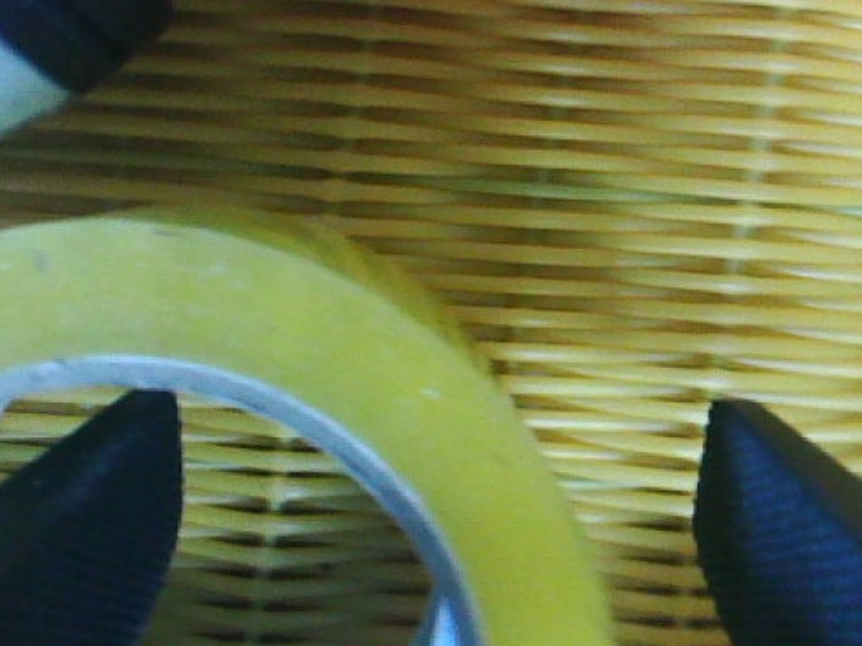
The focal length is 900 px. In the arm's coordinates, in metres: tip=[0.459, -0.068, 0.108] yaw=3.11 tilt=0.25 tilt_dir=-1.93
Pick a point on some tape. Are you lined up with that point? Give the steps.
Tape: pixel (253, 312)
Going straight down, the gripper lands at: (467, 487)
Error right in the image ≈ -0.025 m
Error up in the image ≈ 0.026 m
Image right, in the arm's axes = (cos(yaw), sin(yaw)) = (cos(3.11), sin(3.11)) = (-1.000, 0.032)
Image up, in the arm's axes = (-sin(yaw), cos(yaw)) = (-0.032, -1.000)
Move = error right × image right + error up × image up = -0.025 × (-1.000, 0.032) + 0.026 × (-0.032, -1.000) = (0.024, -0.027) m
Goal = tip + move = (0.459, -0.068) + (0.024, -0.027) = (0.483, -0.095) m
Length of the move = √(0.024² + (-0.027)²) = 0.036 m
Lined up (within 0.02 m)? 0.036 ≥ 0.02, so no
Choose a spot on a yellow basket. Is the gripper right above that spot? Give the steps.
Yellow basket: pixel (692, 161)
Going straight down, the gripper lands at: (467, 487)
Error right in the image ≈ 0.043 m
Error up in the image ≈ 0.039 m
Image right, in the arm's axes = (cos(yaw), sin(yaw)) = (cos(3.11), sin(3.11)) = (-1.000, 0.032)
Image up, in the arm's axes = (-sin(yaw), cos(yaw)) = (-0.032, -1.000)
Move = error right × image right + error up × image up = 0.043 × (-1.000, 0.032) + 0.039 × (-0.032, -1.000) = (-0.044, -0.038) m
Goal = tip + move = (0.459, -0.068) + (-0.044, -0.038) = (0.415, -0.106) m
Length of the move = √((-0.044)² + (-0.038)²) = 0.058 m
Lined up (within 0.02 m)? 0.058 ≥ 0.02, so no
